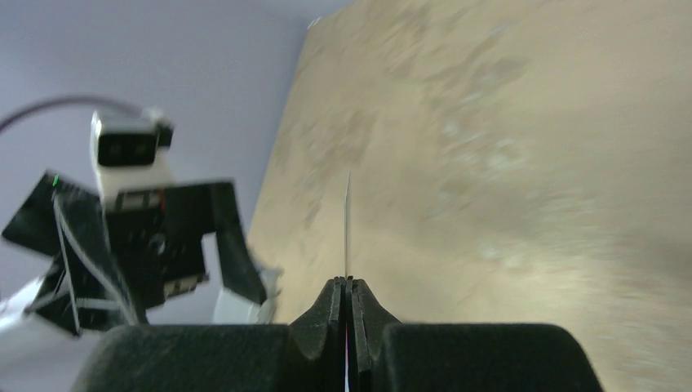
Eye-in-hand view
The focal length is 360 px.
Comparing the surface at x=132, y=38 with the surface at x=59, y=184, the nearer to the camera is the surface at x=59, y=184.
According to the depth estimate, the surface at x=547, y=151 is 10.9 in from the camera.
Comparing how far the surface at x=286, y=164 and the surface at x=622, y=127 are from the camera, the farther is the surface at x=286, y=164.
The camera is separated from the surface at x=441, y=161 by 14.5 in.
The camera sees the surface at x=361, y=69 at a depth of 22.1 in.
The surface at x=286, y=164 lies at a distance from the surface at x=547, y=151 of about 21.0 in.
